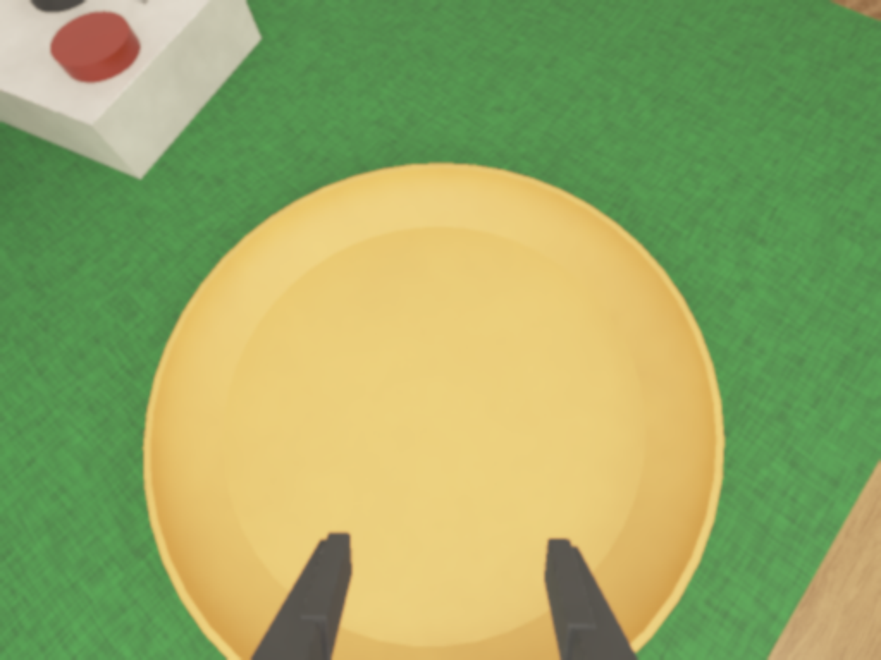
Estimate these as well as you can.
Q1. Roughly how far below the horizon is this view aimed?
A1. 67 degrees.

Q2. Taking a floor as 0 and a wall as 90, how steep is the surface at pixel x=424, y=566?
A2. 0 degrees.

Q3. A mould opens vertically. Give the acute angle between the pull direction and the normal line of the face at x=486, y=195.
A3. 50 degrees.

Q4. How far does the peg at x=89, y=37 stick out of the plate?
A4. 1.2 centimetres.

